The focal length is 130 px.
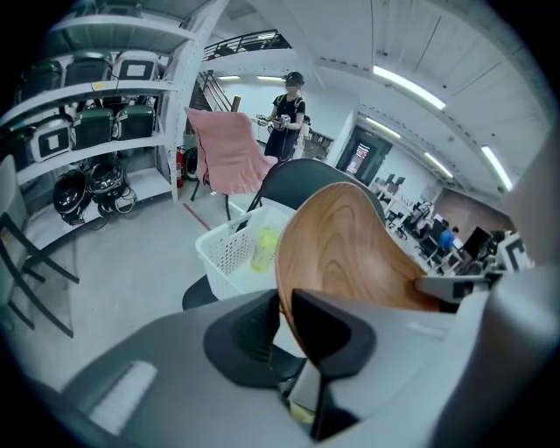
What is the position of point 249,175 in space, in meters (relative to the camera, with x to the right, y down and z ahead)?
(-0.255, -0.359, 0.925)

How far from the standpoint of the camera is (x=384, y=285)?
15.5 centimetres

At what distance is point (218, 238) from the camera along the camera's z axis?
0.26 meters

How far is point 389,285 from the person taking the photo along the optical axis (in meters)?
0.15

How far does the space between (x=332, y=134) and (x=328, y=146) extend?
1.264ft

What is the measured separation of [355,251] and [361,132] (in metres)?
6.59

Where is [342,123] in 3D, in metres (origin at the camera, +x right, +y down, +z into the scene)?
(1.618, -2.793, 2.975)

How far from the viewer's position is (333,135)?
3.19 meters

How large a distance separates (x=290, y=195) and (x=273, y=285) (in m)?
0.30

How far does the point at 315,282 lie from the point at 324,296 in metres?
0.07

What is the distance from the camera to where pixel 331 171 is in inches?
15.51

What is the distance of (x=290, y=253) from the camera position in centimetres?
13.5

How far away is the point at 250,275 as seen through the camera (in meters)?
0.41

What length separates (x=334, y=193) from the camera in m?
0.16

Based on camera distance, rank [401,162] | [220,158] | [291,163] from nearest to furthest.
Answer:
[291,163] < [220,158] < [401,162]

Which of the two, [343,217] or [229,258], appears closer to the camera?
[343,217]
